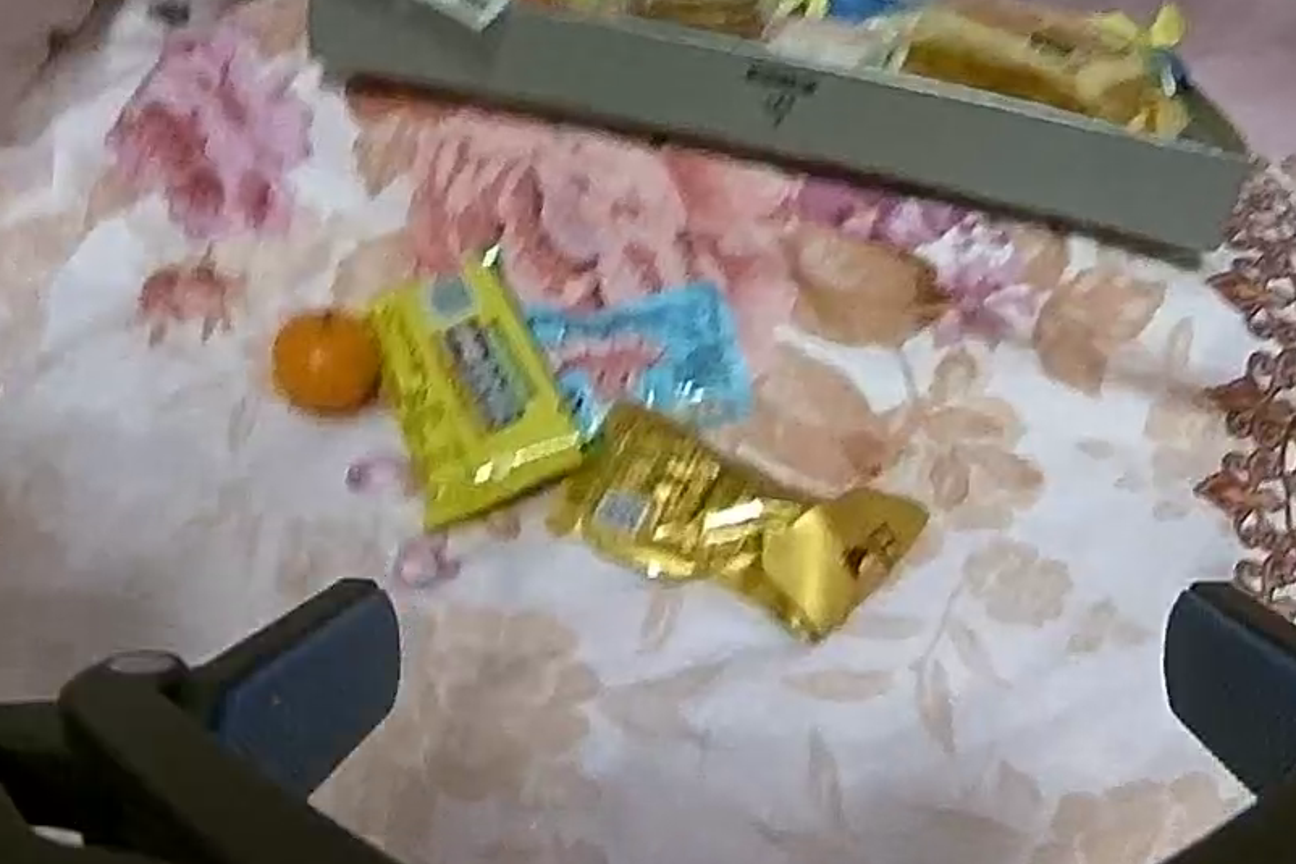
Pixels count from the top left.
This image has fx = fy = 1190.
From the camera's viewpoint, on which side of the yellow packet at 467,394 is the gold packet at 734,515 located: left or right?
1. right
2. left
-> 1. right
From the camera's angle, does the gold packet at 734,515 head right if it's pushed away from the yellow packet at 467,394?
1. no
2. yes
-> 2. yes
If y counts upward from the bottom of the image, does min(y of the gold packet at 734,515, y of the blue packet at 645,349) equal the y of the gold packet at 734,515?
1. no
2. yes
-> 2. yes
